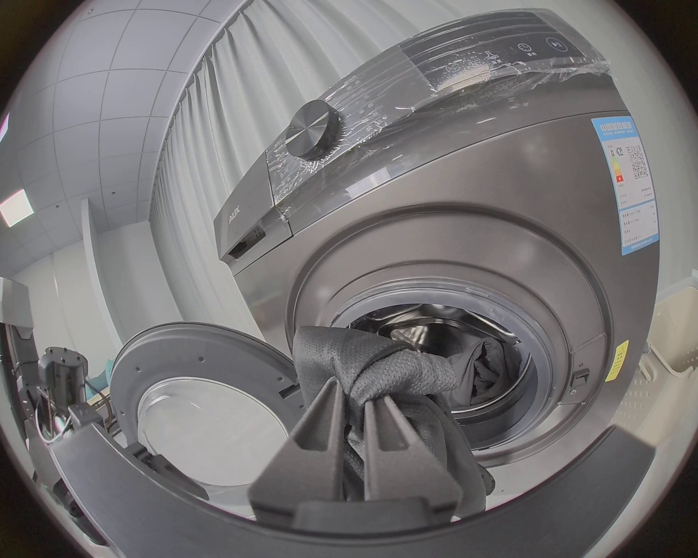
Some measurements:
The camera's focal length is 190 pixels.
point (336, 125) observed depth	14 cm
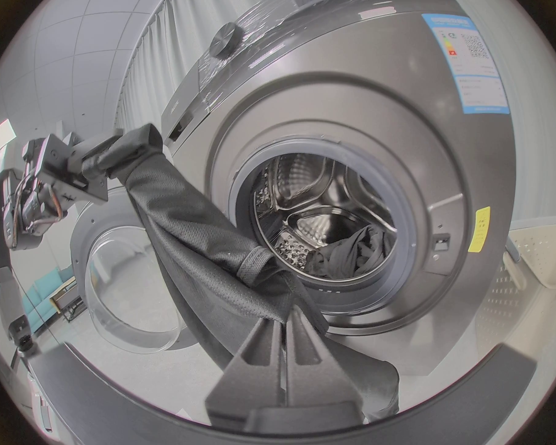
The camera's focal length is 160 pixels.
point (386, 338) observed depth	23 cm
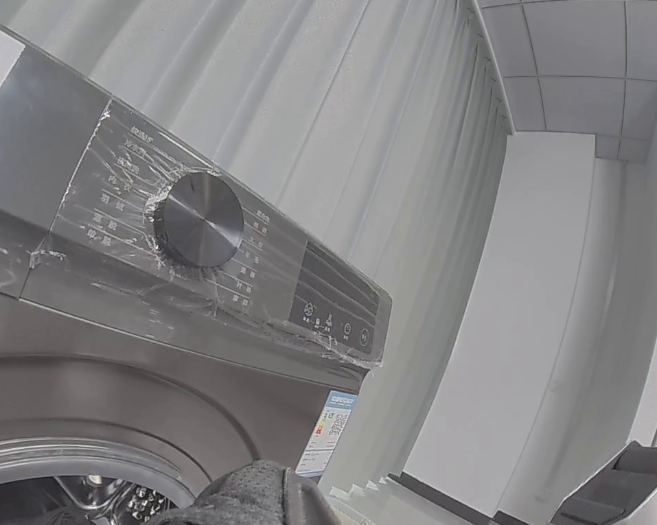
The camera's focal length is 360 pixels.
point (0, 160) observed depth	12 cm
